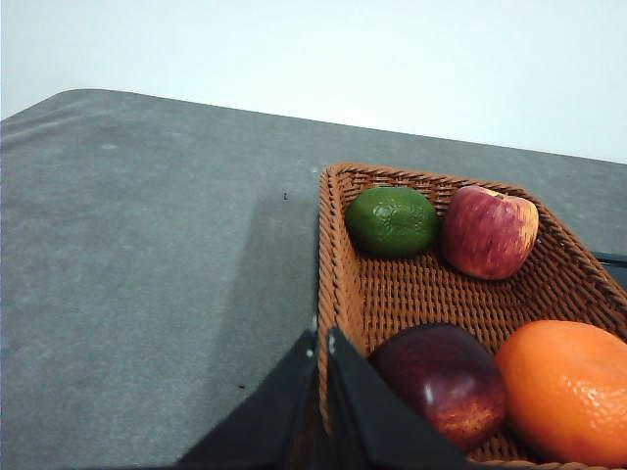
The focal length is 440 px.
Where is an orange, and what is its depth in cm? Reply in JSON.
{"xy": [569, 392], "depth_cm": 20.4}
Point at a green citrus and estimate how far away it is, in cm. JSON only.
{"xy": [392, 221], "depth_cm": 35.0}
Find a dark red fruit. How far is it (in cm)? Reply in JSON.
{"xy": [440, 381], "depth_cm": 19.6}
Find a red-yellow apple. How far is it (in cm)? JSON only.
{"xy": [488, 229], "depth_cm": 33.2}
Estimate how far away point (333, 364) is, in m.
0.10
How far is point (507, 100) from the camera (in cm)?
71.2
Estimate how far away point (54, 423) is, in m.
0.22
